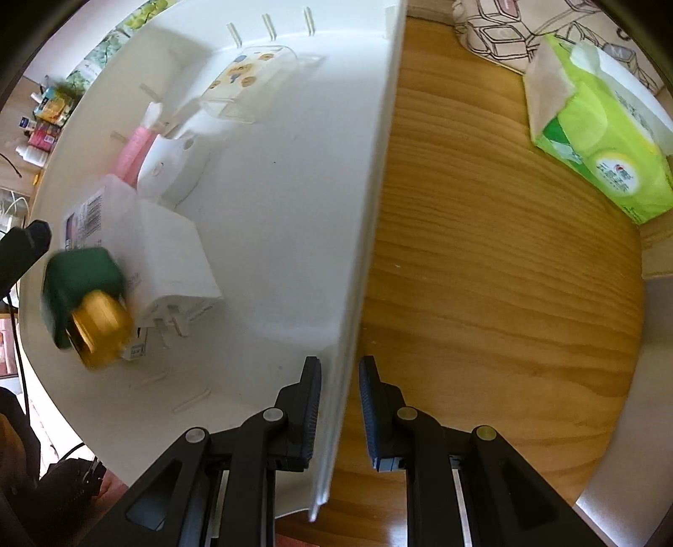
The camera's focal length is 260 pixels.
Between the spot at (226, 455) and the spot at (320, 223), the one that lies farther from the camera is the spot at (320, 223).
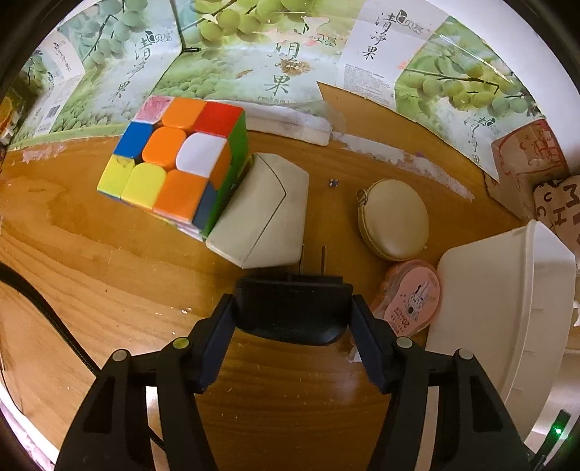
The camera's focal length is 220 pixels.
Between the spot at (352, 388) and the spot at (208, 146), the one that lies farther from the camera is the spot at (352, 388).
